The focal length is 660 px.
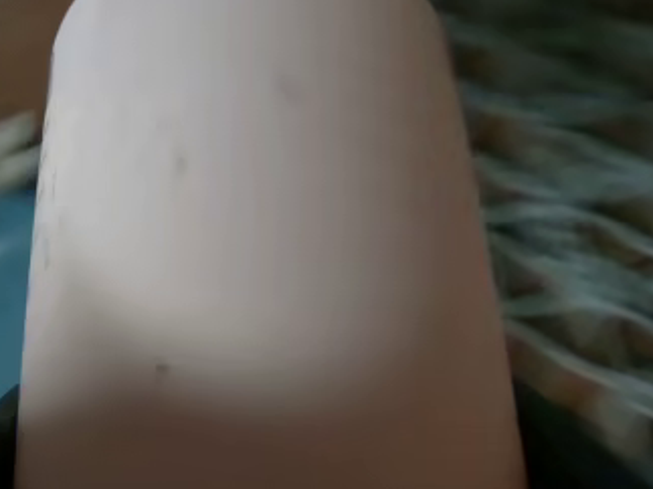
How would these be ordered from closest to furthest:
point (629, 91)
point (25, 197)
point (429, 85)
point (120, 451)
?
point (120, 451), point (429, 85), point (629, 91), point (25, 197)

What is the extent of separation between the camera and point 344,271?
0.234ft

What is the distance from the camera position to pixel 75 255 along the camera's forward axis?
0.07m

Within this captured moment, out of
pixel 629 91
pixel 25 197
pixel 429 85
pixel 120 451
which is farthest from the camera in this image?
pixel 25 197

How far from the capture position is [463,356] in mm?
76

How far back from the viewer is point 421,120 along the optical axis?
86 mm

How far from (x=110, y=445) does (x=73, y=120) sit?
0.04 metres

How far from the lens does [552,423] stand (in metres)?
0.08

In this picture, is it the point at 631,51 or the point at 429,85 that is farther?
the point at 631,51

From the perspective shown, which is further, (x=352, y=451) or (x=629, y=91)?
(x=629, y=91)

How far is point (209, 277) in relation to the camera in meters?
0.07

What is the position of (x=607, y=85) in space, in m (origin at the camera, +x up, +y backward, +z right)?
(0.093, -0.388, 0.163)

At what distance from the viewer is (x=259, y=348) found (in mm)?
67

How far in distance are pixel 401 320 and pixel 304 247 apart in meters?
0.01

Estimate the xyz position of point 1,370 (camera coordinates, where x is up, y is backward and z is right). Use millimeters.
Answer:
(-96, -487, -247)

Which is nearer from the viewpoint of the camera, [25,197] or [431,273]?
[431,273]

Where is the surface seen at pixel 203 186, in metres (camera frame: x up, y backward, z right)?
(0.006, -0.072, -0.014)

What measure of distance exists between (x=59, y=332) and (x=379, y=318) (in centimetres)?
3.6

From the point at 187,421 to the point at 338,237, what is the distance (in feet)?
0.08

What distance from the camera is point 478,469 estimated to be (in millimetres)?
73

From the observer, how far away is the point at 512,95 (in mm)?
407

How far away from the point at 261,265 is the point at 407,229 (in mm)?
18
